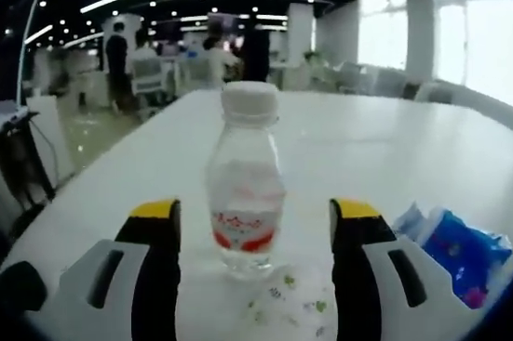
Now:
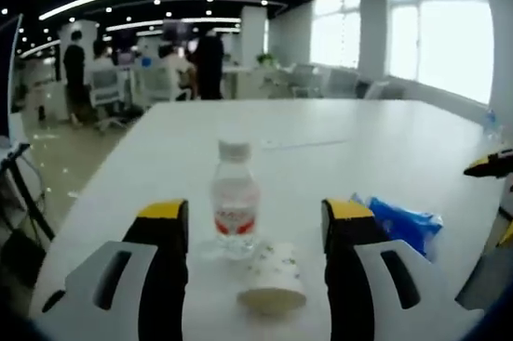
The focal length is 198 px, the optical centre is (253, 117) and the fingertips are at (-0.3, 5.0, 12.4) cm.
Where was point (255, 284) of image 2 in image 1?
[254, 336]
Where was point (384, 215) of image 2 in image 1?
[455, 233]
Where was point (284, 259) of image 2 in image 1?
[308, 303]
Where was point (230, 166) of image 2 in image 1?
[242, 137]
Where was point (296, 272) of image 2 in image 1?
[321, 325]
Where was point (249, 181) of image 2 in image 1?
[271, 171]
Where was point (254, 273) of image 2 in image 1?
[255, 317]
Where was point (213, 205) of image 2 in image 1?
[209, 205]
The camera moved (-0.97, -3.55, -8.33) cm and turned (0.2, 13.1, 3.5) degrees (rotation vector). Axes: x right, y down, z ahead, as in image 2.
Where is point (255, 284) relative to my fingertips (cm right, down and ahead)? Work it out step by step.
In image 1: (254, 336)
Lens distortion: too large to triangulate
Depth by eye ≈ 13.8 cm
Right of the camera ≈ 0.2 cm
Down from the camera ≈ 15.8 cm
From the fingertips = (right, down, depth) - fingertips = (0.2, 15.8, 13.8) - (-0.3, 5.0, 12.4) = (0.5, 10.8, 1.4) cm
If I closed now, would that point be between the fingertips? no
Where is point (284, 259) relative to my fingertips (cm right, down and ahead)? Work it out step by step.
In image 1: (308, 303)
Lens distortion: too large to triangulate
Depth by eye ≈ 17.1 cm
Right of the camera ≈ 3.3 cm
Down from the camera ≈ 15.3 cm
From the fingertips = (right, down, depth) - fingertips = (3.3, 15.3, 17.1) - (-0.3, 5.0, 12.4) = (3.6, 10.3, 4.7) cm
If I closed now, would that point be between the fingertips? no
